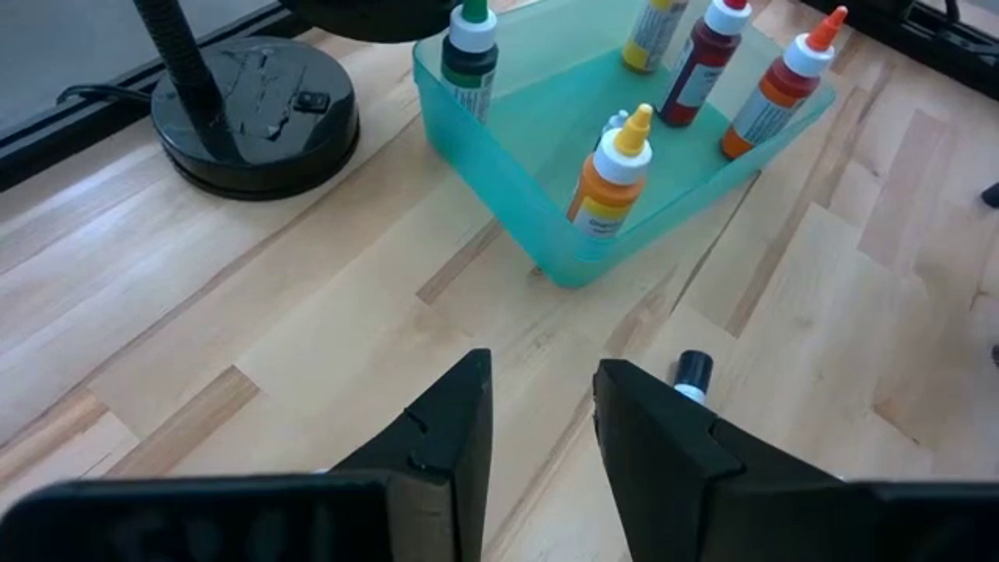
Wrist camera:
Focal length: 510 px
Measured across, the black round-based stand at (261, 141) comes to 119 millimeters.
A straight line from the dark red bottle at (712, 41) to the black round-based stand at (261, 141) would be 308 millimeters long.
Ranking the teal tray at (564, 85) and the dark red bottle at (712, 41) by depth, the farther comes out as the teal tray.
